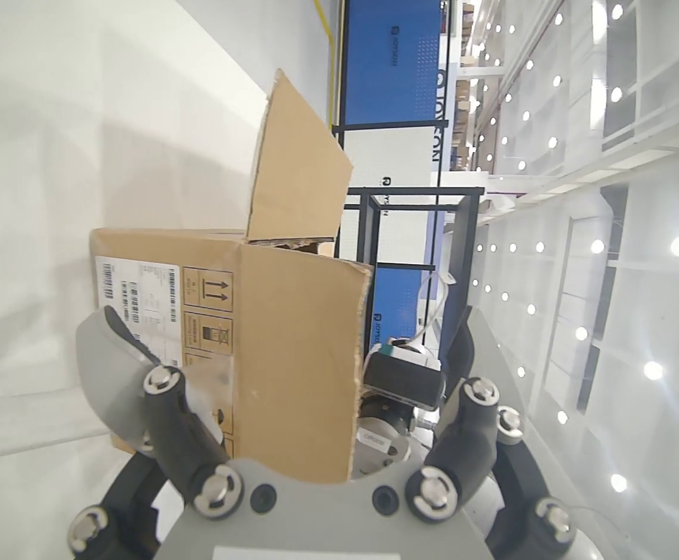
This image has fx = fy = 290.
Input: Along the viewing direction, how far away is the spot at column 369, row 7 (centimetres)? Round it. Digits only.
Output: 295
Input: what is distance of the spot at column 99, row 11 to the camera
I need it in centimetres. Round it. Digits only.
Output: 23
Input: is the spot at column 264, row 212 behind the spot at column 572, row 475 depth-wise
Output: No.
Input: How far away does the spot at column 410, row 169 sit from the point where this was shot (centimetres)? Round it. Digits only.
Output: 307
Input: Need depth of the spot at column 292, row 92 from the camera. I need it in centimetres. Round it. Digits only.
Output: 23
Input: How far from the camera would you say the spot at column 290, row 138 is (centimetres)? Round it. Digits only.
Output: 25
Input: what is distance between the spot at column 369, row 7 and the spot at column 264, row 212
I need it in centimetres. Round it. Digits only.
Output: 387
